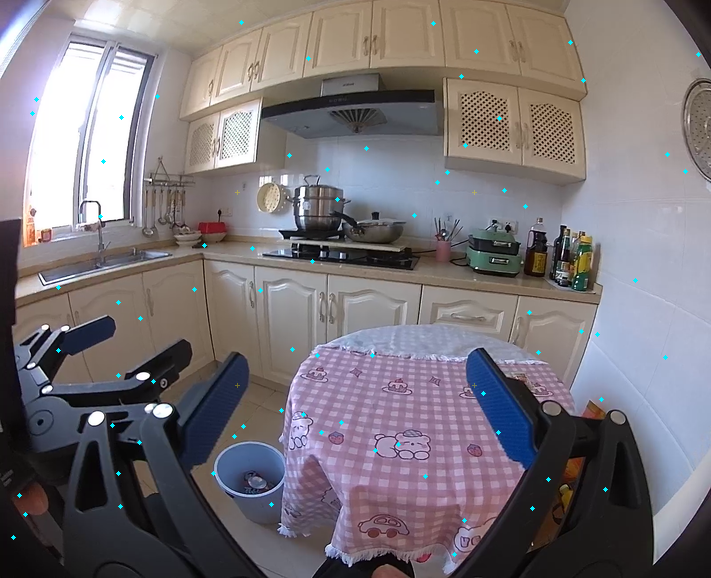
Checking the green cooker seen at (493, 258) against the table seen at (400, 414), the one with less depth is the table.
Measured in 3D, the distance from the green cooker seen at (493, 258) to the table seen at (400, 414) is 91 cm.
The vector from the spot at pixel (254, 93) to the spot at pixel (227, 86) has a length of 26 cm.
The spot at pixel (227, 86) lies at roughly 136 cm from the camera.
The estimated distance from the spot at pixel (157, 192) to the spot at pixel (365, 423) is 202 cm.
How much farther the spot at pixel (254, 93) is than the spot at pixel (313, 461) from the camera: 102 cm.
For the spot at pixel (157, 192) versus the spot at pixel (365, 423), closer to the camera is the spot at pixel (365, 423).
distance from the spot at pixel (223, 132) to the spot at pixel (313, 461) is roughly 197 cm
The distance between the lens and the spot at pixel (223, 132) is 156 cm.
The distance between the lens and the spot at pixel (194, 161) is 168 cm.
